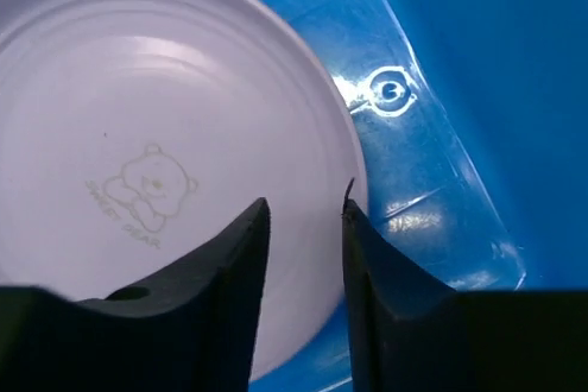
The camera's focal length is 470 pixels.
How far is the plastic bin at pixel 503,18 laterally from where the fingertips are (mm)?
68 millimeters right
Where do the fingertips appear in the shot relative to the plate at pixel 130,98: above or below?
below
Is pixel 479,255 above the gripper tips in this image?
no
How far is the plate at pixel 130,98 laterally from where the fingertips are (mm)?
74 millimeters left
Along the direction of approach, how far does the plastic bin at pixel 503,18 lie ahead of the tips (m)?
0.058 meters
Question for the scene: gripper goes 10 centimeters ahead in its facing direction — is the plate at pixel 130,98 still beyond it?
no
